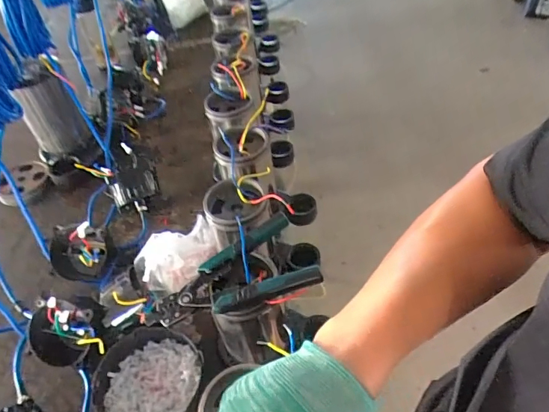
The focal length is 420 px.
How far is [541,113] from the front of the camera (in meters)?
2.442

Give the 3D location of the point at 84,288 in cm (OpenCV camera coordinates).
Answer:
(-32.6, 14.3, 72.0)

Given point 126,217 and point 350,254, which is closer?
point 126,217

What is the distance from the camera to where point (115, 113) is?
3.408ft

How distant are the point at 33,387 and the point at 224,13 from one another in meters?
0.802

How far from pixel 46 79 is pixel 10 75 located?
7.25 inches

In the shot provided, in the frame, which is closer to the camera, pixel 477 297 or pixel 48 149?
pixel 477 297

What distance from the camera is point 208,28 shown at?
1295 millimetres

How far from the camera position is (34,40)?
0.718 m

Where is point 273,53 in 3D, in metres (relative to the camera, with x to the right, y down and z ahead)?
(-0.003, -0.432, 1.215)

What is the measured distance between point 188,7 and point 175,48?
5.32 inches

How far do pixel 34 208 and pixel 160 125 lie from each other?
351 millimetres

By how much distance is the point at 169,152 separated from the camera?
3.094ft

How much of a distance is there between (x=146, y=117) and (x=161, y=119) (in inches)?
1.41

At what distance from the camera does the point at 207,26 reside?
4.250ft

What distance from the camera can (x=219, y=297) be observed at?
0.458 metres

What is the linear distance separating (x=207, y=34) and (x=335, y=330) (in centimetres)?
119.4

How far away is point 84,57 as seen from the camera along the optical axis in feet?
4.062

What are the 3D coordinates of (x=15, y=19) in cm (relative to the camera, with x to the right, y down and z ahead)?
(-41.2, -29.5, 67.8)

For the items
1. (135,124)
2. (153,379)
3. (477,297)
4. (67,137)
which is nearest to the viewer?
(477,297)

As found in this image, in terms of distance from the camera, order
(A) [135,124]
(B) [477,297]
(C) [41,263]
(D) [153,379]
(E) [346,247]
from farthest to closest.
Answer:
(E) [346,247]
(A) [135,124]
(C) [41,263]
(D) [153,379]
(B) [477,297]

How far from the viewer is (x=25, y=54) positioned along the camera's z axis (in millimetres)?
727

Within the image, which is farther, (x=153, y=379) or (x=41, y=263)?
(x=41, y=263)
